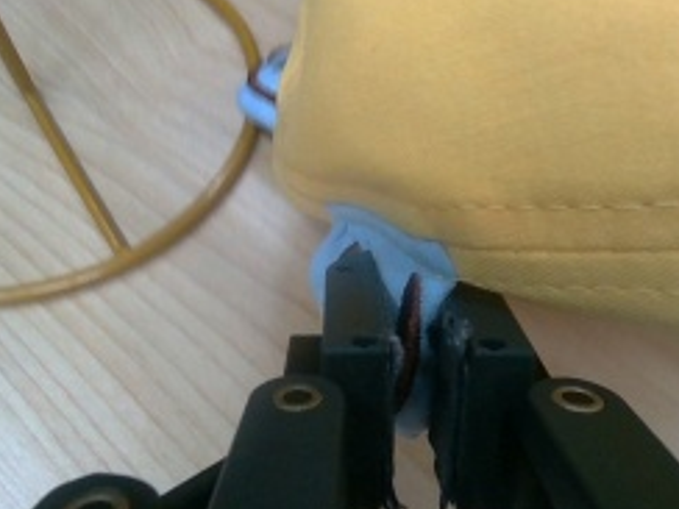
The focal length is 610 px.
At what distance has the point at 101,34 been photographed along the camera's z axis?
22.9cm

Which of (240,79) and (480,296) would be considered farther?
(240,79)

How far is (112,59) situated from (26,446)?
0.139 metres

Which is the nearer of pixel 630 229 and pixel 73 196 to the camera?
pixel 630 229

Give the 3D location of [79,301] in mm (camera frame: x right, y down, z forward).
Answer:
(-77, 14, 177)

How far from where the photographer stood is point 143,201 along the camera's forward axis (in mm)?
195

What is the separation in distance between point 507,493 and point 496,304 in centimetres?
2.7

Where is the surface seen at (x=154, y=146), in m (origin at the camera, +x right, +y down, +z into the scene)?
(-0.063, -0.037, 0.206)

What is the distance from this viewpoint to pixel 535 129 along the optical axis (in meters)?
0.099

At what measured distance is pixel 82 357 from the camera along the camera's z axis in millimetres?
169

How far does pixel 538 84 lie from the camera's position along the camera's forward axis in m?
0.096

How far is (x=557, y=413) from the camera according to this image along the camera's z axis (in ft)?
0.226

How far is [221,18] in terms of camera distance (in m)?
0.236

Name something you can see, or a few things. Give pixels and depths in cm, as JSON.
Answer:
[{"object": "stand", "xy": [15, 123], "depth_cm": 20.7}]

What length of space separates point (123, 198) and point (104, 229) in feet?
0.047

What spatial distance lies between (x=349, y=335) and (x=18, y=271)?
14.0 centimetres

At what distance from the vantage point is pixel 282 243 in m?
0.190

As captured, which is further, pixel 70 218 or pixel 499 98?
pixel 70 218
